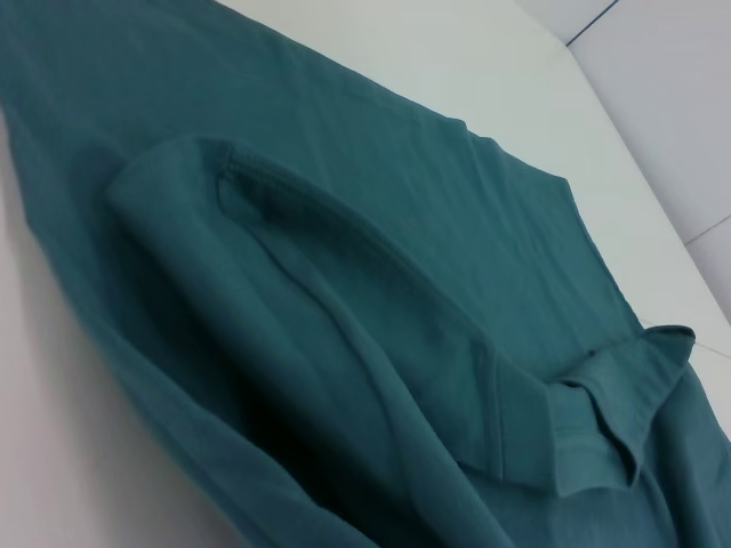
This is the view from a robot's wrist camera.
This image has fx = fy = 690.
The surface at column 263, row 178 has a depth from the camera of 30 cm.
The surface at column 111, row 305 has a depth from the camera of 24 cm.
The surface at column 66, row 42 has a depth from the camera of 30 cm.
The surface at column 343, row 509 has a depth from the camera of 25 cm.
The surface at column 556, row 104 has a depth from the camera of 84 cm.
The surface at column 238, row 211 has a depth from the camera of 29 cm.
